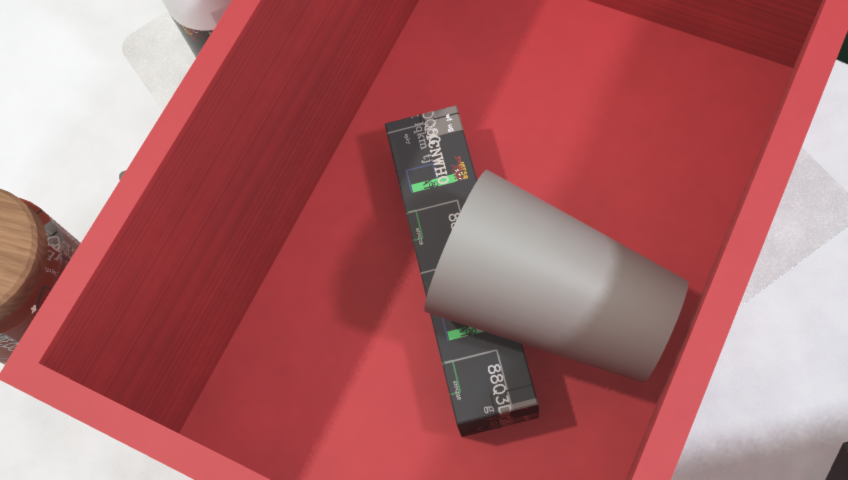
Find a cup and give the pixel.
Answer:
(553, 283)

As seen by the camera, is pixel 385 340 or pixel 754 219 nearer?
pixel 754 219

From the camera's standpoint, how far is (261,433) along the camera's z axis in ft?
1.843

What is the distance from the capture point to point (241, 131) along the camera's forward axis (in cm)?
49.9

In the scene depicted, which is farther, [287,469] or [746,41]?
[746,41]

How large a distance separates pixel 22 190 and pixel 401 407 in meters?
0.286

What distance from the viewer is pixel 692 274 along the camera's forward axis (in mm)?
568

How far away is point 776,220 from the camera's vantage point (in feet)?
1.895

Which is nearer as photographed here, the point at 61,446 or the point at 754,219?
the point at 754,219

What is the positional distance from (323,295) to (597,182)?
0.175 meters

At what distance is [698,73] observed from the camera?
61.5 cm

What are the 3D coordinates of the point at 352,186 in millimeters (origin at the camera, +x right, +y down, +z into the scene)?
(-44, -33, 612)

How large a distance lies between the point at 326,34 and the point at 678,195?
22.3 centimetres

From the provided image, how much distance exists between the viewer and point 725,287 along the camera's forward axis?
392mm

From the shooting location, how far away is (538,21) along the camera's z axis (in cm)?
64.1

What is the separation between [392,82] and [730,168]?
0.699ft

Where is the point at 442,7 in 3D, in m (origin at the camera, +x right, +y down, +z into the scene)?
(0.012, -0.151, 0.653)

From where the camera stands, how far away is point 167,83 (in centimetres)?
65.9
